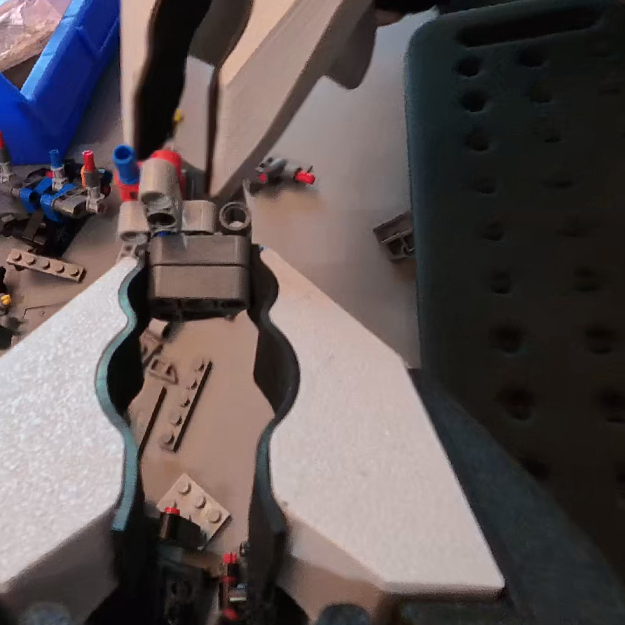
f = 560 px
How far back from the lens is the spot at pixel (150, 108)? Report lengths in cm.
The distance from the camera to the spot at pixel (150, 108) is 13.3cm.
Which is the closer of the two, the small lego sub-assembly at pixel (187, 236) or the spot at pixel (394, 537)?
Of the small lego sub-assembly at pixel (187, 236) and the spot at pixel (394, 537), the camera is closer to the spot at pixel (394, 537).
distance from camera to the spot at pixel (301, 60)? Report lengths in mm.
The spot at pixel (301, 60) sits 123mm from the camera.
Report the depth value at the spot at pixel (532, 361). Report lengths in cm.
The spot at pixel (532, 361) has a depth from the camera of 18.8cm.
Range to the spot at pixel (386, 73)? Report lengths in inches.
Measured from the camera, the spot at pixel (386, 73) is 11.8in away.
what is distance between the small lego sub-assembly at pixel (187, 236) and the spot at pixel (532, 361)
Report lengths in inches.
The real-world distance between the small lego sub-assembly at pixel (187, 236) and the spot at pixel (532, 361) is approximately 4.6in.
